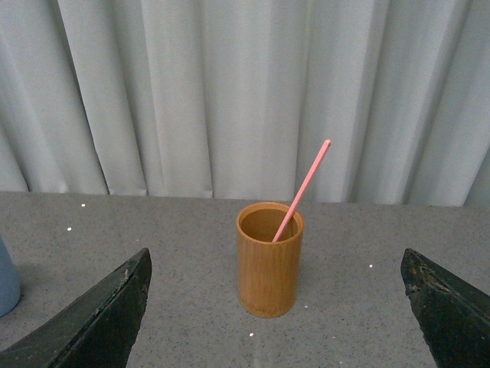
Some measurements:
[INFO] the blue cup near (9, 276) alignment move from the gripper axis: Left by 0.319 m / down by 0.230 m.
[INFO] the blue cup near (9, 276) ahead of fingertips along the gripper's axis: 0.208 m.
